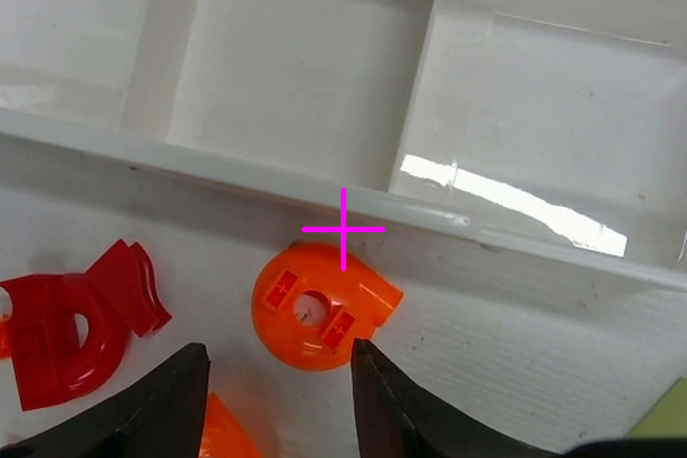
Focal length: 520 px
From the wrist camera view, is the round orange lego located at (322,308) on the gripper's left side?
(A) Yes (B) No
(B) No

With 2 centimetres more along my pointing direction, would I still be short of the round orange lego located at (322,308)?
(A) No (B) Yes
(B) Yes

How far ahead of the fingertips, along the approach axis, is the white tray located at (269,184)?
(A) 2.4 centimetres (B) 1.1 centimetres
(A) 2.4 centimetres

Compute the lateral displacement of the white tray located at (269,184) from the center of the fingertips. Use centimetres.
0.2 centimetres to the left

